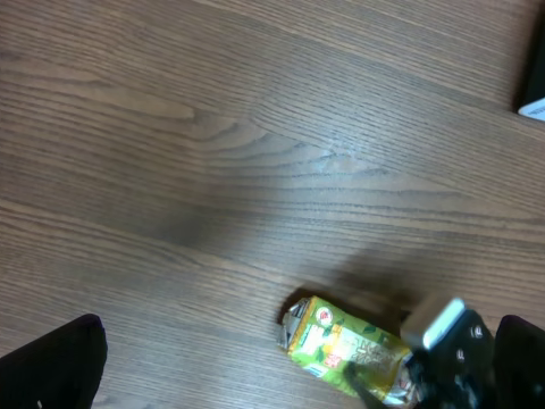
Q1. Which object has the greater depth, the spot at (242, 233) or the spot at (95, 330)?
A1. spot at (242, 233)

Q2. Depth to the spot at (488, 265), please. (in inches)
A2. 14.8

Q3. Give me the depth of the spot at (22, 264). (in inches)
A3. 13.3

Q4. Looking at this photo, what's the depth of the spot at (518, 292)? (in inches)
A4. 15.0

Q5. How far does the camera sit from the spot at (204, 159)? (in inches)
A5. 13.3

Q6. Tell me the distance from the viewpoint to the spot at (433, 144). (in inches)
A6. 13.9

